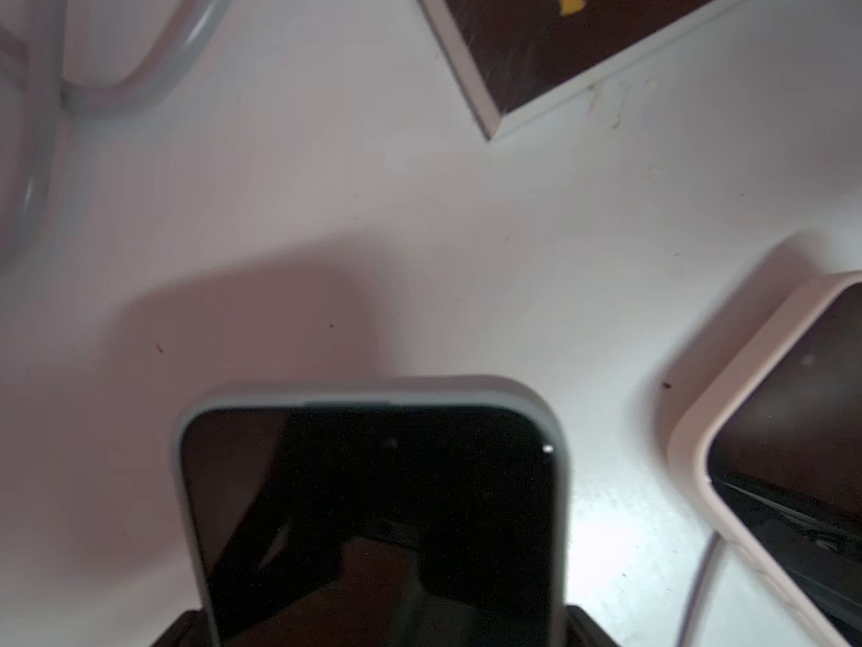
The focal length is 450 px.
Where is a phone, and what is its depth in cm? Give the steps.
Position in the image: (374, 504)
Endpoints: (197, 578), (563, 578)
Apparent size = 563 - 197 = 366 px
Actual size ≈ 7.1 cm
Depth = focal length × actual size / apparent size = 450 × 7.1 / 366 = 8.7 cm
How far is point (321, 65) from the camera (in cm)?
12.5
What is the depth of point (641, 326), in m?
0.133
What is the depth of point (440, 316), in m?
0.129
